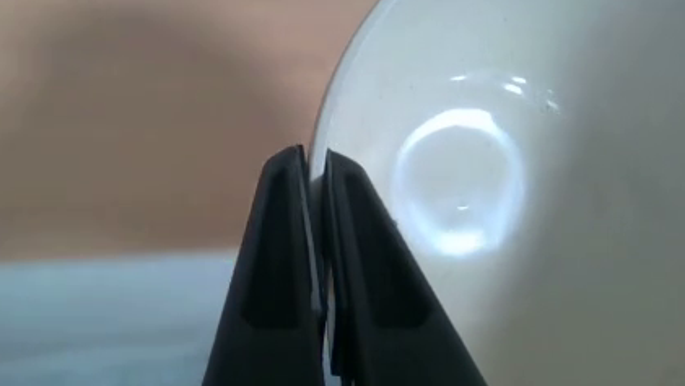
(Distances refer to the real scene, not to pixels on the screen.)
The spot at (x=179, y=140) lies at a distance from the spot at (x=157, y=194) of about 3 centimetres.
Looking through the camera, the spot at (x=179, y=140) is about 29 centimetres away.
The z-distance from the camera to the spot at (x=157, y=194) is 27 centimetres.
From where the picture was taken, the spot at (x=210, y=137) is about 29 centimetres away.
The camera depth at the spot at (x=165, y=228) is 27 centimetres.
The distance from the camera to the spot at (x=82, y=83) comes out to 28 centimetres.
